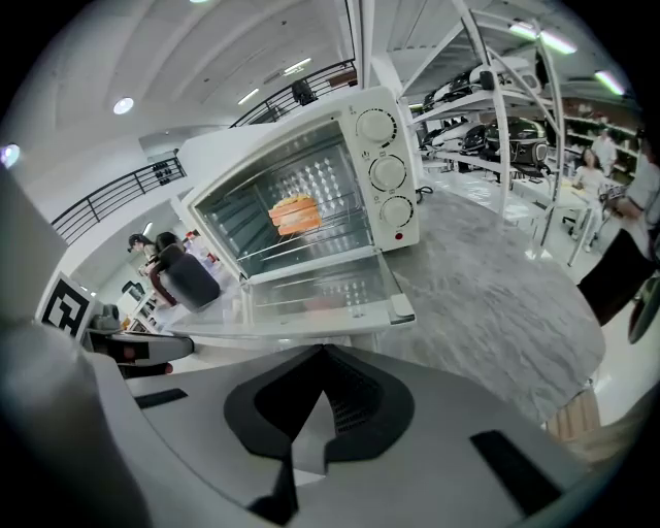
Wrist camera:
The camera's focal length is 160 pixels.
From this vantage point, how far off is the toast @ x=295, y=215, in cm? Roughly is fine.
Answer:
about 30cm
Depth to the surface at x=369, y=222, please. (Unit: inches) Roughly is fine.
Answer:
about 10in
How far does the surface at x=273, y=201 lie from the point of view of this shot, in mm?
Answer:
about 484mm
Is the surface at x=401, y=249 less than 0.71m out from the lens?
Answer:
yes
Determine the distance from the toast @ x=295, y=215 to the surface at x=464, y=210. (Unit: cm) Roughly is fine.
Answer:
about 43cm
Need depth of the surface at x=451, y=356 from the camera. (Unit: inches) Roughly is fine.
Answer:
about 5in
